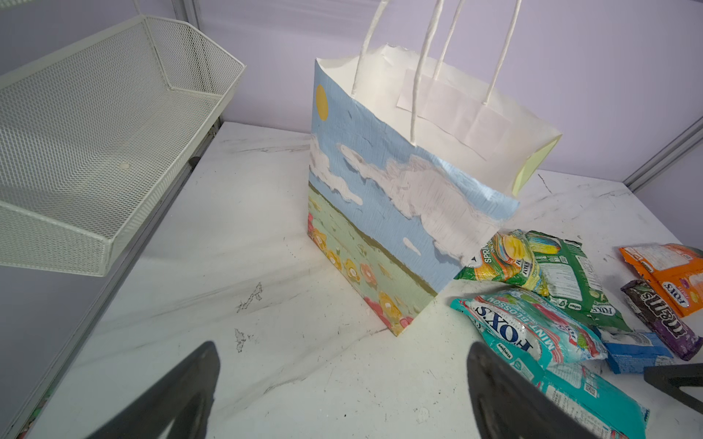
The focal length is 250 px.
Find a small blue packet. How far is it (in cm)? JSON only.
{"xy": [626, 354], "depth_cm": 36.1}
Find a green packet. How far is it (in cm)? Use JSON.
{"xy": [577, 295], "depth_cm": 40.3}
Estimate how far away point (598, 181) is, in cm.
69.2
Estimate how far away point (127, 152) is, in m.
0.32
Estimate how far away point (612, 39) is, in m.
0.49
